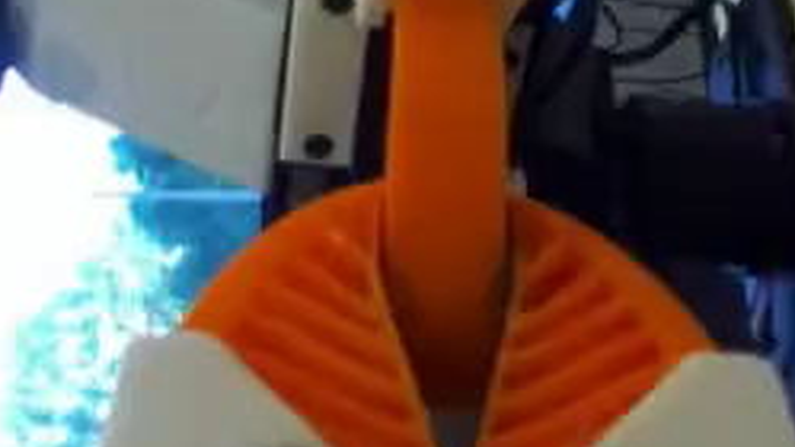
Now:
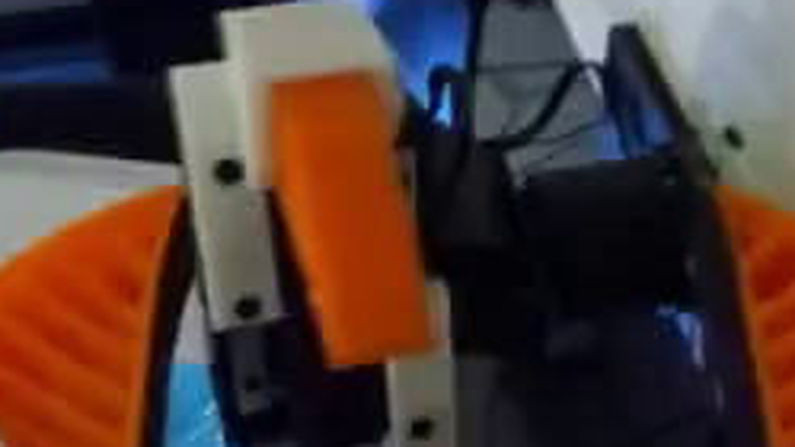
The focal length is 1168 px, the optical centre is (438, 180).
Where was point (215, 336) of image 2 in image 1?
[278, 166]
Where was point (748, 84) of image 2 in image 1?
out of view
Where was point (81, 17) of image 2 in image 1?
out of view
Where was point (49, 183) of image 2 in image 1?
out of view
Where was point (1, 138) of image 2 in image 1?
out of view
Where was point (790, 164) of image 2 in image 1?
out of view
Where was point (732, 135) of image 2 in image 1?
out of view
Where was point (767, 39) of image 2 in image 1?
out of view
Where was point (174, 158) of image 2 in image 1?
out of view
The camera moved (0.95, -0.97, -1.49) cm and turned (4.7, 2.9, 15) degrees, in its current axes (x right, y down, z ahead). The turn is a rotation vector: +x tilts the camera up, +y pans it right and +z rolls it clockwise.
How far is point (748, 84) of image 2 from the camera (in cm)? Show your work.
Same point in image 1: out of view, so can't triangulate
Depth ≈ 42.0 cm
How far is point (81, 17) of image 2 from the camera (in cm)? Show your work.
Same point in image 1: out of view, so can't triangulate
Depth ≈ 373.8 cm
